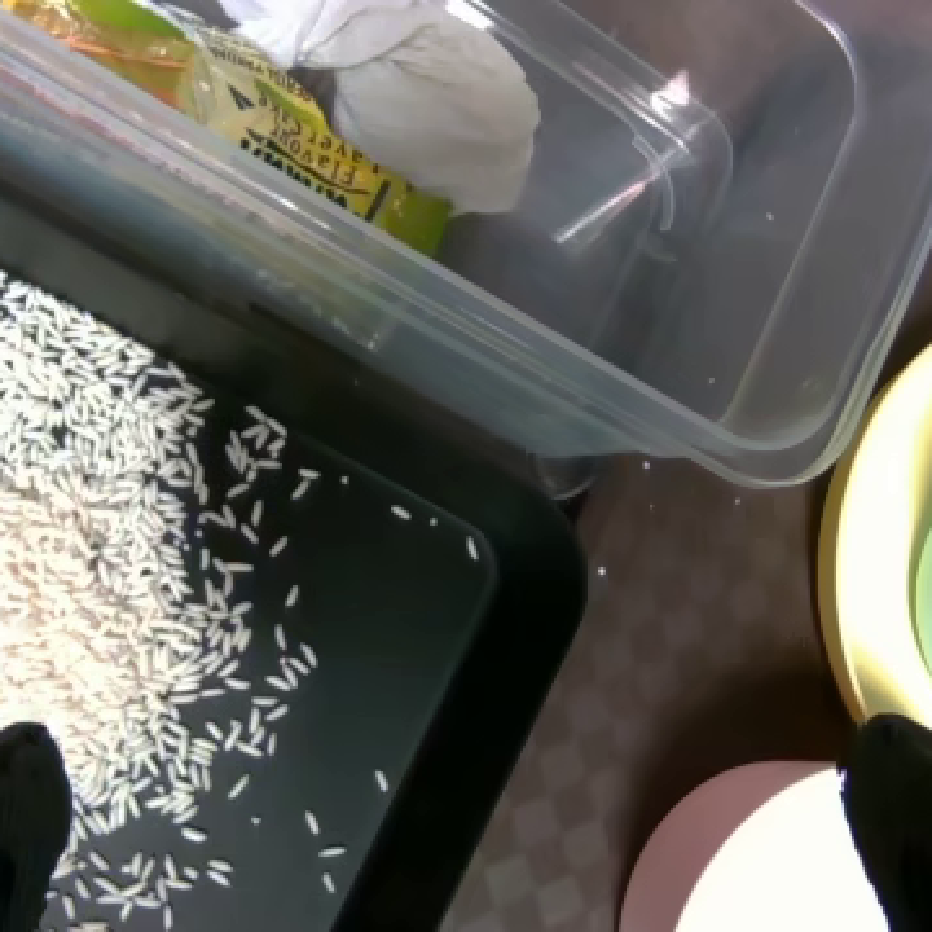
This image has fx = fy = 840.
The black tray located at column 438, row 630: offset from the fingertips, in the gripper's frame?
Left 0.2 cm, then down 7.4 cm, then forward 12.3 cm
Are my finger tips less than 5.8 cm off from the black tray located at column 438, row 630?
No
